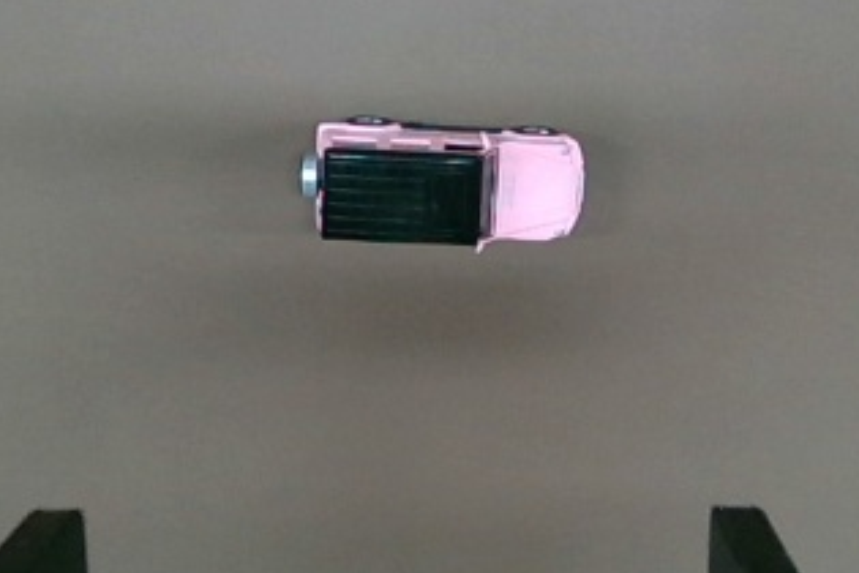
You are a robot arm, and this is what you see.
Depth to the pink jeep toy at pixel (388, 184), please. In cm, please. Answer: 47.1
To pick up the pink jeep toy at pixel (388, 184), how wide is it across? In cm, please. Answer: 5.3
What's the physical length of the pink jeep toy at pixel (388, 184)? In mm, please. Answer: 130
